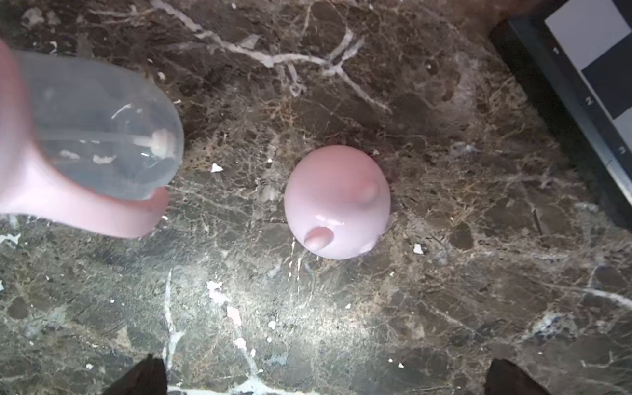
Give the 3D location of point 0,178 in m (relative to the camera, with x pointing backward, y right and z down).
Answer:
(-0.106, -0.101, -0.006)

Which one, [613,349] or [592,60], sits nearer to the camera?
[592,60]

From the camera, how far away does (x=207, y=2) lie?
0.219 m

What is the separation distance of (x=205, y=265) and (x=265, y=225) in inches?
2.05

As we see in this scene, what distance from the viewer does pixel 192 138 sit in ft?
0.749

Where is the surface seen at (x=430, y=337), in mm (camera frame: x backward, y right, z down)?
(-227, 80, 91)

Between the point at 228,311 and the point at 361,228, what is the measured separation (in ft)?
0.406

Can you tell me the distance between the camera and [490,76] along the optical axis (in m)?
0.208

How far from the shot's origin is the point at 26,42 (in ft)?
0.760

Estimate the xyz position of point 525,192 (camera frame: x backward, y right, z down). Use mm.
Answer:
(-213, 140, -3)

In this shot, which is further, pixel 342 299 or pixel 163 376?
pixel 342 299

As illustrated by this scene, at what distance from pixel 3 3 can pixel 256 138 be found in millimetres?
201

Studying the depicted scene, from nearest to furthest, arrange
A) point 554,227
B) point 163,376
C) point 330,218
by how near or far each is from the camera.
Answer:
point 163,376
point 330,218
point 554,227

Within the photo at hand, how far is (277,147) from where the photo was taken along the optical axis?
0.224 meters

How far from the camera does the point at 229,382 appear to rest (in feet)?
0.796

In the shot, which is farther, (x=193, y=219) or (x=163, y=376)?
(x=193, y=219)

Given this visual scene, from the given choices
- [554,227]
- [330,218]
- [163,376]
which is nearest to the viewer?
[163,376]

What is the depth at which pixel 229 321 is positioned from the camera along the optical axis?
239mm

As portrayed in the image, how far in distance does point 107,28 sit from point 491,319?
0.325 m

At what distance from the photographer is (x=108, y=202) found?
130 mm

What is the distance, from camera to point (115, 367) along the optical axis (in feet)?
0.818

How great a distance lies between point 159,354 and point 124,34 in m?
0.216

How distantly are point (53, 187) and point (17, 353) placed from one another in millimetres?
224
